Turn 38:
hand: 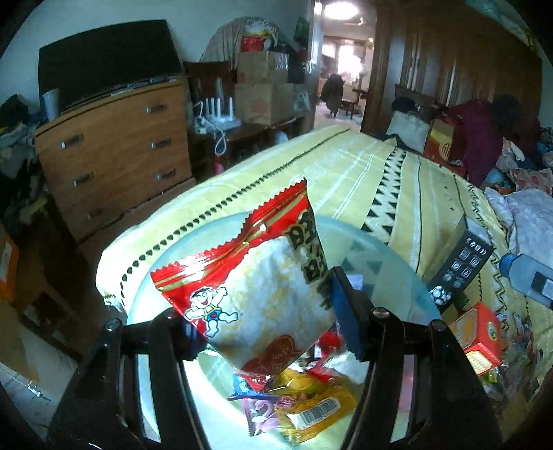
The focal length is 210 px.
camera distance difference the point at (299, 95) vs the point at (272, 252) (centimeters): 165.5
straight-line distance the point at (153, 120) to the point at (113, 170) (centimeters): 30.3
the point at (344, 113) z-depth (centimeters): 409.4
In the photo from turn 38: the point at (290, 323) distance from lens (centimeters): 9.7
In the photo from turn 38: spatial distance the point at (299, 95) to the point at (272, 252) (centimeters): 205.7
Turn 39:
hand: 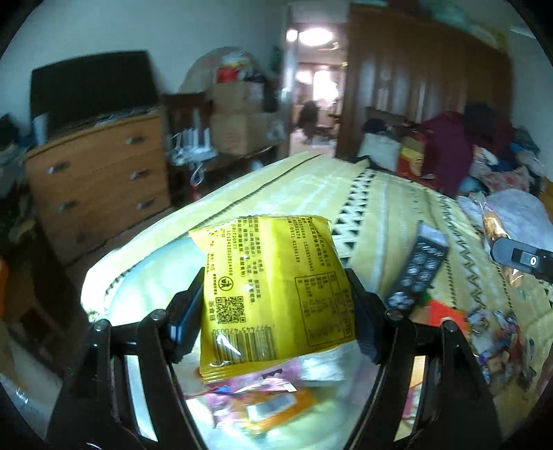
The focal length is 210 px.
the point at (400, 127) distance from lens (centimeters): 150.4
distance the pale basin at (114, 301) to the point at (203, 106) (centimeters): 163.5
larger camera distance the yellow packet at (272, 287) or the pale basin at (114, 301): pale basin
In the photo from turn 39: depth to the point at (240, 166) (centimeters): 160.9
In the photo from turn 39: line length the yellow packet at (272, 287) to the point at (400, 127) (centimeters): 199.9
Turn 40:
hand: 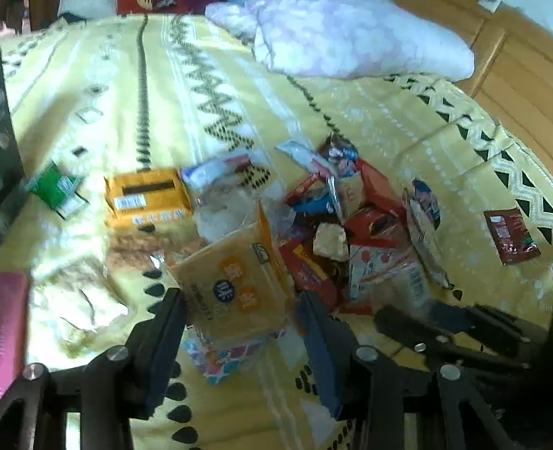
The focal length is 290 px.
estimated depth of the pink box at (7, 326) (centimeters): 15.2
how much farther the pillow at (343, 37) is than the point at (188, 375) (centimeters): 46.1
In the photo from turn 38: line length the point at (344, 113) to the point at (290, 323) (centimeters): 493.4
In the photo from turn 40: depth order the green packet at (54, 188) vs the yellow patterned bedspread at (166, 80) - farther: yellow patterned bedspread
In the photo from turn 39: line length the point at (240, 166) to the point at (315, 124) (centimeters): 225.1
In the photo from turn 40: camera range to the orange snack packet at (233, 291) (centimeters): 10.8
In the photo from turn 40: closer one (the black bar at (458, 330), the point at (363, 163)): black bar at (458, 330)
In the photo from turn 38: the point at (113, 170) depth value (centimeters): 73.5
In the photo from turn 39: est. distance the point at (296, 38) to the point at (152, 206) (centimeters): 265.7
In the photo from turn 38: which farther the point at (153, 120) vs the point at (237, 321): point at (153, 120)
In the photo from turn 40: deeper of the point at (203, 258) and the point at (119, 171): point at (119, 171)
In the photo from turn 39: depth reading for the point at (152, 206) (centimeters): 107.1
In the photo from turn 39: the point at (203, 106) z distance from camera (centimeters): 149.6
